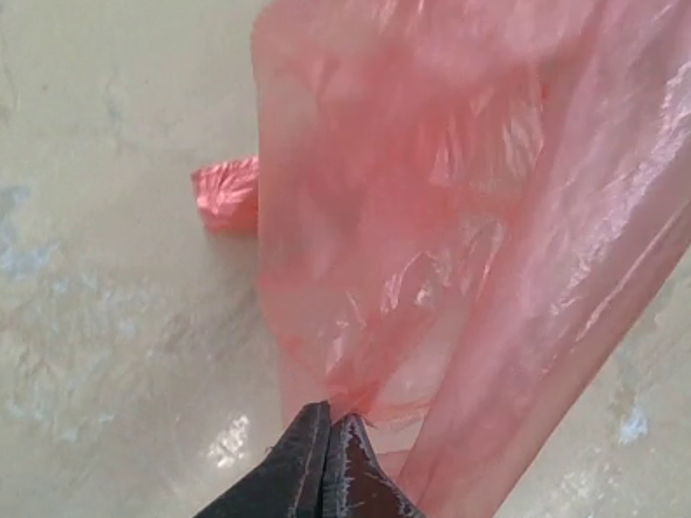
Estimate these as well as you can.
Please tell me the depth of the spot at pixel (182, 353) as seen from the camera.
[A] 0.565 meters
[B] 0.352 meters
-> B
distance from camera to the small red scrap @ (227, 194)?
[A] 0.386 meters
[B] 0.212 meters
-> A
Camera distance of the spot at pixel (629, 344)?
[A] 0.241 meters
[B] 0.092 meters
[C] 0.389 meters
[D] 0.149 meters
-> C
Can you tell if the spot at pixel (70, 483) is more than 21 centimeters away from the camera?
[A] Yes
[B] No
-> A
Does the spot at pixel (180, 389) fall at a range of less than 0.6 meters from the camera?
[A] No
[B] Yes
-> B
